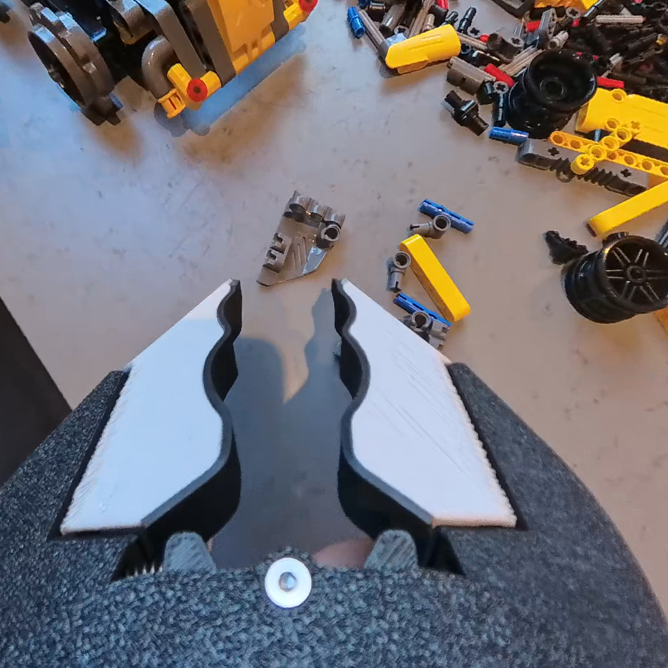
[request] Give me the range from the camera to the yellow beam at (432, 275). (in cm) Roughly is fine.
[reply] 17
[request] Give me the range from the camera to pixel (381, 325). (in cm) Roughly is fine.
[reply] 11
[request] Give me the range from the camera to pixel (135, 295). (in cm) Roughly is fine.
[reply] 16
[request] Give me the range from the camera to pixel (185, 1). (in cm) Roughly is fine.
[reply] 14
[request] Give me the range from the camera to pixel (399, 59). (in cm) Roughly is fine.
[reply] 19
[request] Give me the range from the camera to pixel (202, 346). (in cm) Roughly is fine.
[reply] 10
